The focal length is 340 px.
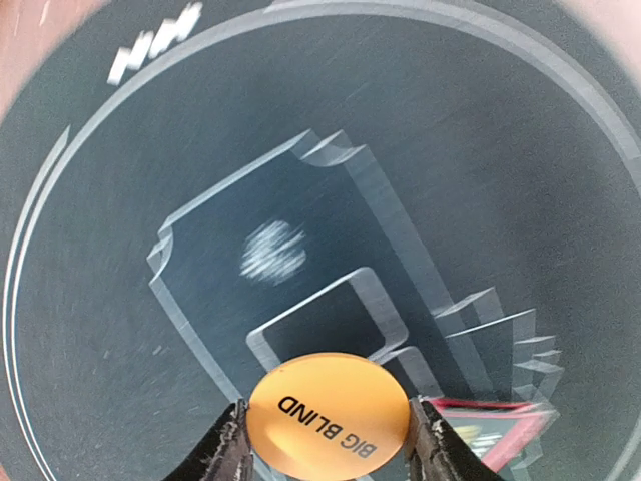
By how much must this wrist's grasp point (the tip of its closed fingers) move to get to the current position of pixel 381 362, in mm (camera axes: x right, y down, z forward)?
(20, -7, 32)

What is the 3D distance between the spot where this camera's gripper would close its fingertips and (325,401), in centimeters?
1.0

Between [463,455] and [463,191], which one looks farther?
[463,191]

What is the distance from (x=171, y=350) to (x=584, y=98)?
222 mm

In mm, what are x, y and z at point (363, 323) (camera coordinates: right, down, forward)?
(14, 31, 123)

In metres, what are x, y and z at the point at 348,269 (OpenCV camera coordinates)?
(0.008, 0.011, 0.121)

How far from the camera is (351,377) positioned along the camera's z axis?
8.8cm

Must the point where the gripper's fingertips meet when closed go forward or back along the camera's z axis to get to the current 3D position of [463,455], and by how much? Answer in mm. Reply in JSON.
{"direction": "back", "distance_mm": 32}

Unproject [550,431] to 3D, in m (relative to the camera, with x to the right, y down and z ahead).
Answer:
(0.122, 0.105, 0.136)

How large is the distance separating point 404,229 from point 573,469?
7.88 inches

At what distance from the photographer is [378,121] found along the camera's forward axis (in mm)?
119

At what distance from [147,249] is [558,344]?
185 mm

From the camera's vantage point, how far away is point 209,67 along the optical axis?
0.370 ft

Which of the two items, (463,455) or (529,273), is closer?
(463,455)

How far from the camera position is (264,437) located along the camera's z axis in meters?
0.09

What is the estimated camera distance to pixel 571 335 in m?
0.13

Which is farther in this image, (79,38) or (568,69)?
(568,69)

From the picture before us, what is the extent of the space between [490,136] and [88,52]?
0.574 ft

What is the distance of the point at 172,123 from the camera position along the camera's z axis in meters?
0.11

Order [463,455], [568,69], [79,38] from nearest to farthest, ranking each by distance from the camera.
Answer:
[463,455] → [79,38] → [568,69]

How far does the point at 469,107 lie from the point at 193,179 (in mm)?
110

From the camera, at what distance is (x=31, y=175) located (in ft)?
0.35

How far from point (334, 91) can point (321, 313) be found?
81 mm

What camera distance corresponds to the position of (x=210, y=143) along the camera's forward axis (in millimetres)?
115

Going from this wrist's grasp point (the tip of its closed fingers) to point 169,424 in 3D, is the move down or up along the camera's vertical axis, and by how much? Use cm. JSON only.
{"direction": "down", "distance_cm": 2.4}

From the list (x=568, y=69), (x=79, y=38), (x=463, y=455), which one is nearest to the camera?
(x=463, y=455)

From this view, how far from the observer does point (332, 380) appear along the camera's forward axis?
0.288 feet
